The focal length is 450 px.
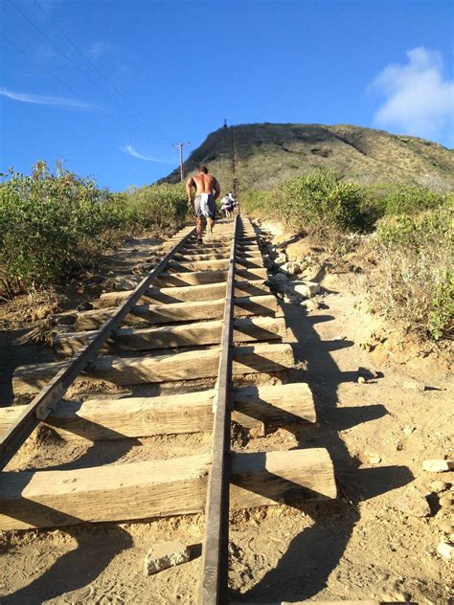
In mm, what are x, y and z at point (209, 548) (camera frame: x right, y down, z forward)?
(-59, 825, 1505)

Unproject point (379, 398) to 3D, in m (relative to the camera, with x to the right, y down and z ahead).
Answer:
(1.14, 0.72, 3.34)

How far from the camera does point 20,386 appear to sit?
3.34m

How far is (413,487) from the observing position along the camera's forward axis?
2.31 meters

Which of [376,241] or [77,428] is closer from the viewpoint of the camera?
[77,428]

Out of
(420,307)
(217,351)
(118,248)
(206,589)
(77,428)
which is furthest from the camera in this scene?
(118,248)

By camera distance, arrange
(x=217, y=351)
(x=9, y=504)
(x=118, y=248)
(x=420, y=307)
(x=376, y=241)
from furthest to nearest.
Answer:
1. (x=118, y=248)
2. (x=376, y=241)
3. (x=420, y=307)
4. (x=217, y=351)
5. (x=9, y=504)

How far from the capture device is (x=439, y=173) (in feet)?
183

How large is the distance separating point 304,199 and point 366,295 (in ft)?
15.4

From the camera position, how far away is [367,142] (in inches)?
3007

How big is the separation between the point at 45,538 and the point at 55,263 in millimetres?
4602

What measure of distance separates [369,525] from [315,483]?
0.29 meters

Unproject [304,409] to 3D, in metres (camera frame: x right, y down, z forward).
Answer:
(0.48, 0.66, 2.80)

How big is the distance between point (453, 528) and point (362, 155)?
71.4m

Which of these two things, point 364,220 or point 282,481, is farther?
point 364,220

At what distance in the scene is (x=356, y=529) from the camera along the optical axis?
6.73ft

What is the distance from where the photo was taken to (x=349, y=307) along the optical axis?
5.57 meters

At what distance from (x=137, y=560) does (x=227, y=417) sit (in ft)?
2.60

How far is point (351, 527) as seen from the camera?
207 centimetres

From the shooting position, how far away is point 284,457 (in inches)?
87.8

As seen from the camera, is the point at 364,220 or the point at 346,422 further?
the point at 364,220

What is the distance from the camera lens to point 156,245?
10.1 m

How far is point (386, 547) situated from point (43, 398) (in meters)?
2.01
